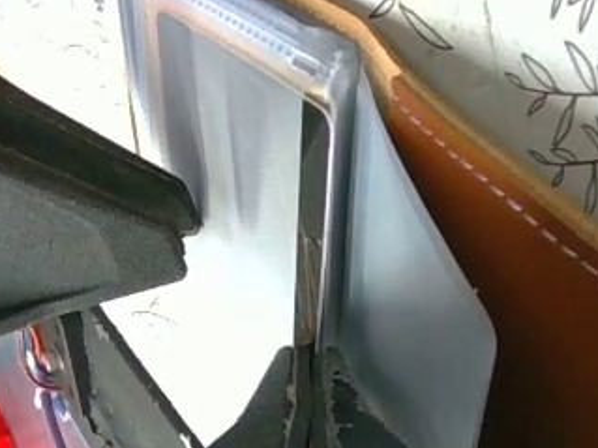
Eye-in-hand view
(1) The spot at pixel (x=195, y=225) — depth?
Solution: 17.1 cm
(2) Is the brown cover at (x=565, y=347) less than 5 cm out from the lens?
Solution: no
(3) Looking at this photo, would you say the spot at pixel (x=162, y=17) is nearer to the camera than the spot at pixel (x=497, y=358)?
Solution: no
(4) Find the distance between the spot at pixel (x=585, y=255) and the camera.
Solution: 10.1 cm
(5) Which is closer: the spot at pixel (x=372, y=79), the spot at pixel (x=237, y=143)?
Solution: the spot at pixel (x=372, y=79)
(6) Kindly provide the distance between the spot at pixel (x=585, y=255) and the brown cover at (x=565, y=347).
Solution: 1.5 cm
